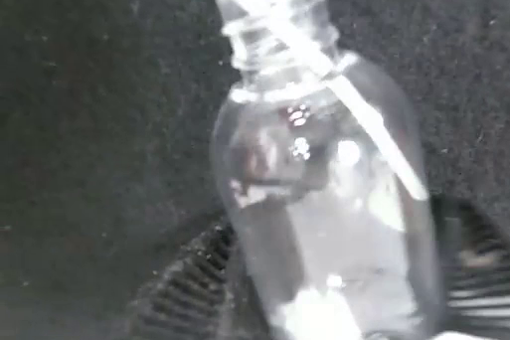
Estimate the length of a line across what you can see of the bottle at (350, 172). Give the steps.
Real size ~ 5.1 cm
Endpoints: (230, 216), (420, 147)
Size in pixels = sqrt((420 - 230)**2 + (216 - 147)**2) = 202 px
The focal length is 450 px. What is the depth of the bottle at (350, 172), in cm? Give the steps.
Distance from the camera = focal length * real size / size in pixels = 450 * 5.1 / 202 = 11.4 cm
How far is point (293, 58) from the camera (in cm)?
10.0
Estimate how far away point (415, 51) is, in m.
0.11
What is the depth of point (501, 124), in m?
0.12
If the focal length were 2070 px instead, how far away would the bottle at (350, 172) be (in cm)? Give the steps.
Distance from the camera = focal length * real size / size in pixels = 2070 * 5.1 / 202 = 52.3 cm
